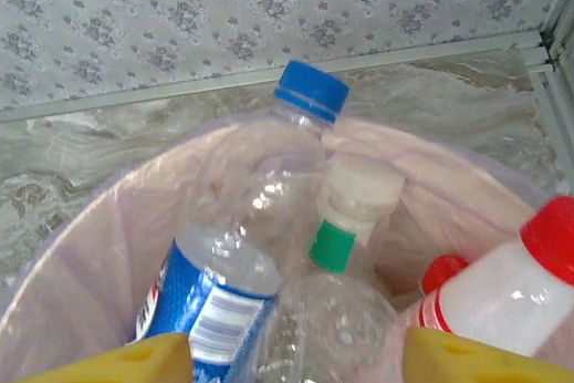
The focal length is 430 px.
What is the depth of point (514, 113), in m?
0.523
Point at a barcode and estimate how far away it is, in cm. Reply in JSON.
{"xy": [227, 317], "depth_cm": 18.3}
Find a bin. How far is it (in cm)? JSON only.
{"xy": [72, 308], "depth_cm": 22.0}
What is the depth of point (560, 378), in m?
0.069
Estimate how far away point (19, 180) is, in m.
0.602
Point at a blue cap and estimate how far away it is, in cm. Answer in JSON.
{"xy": [305, 86], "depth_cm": 17.8}
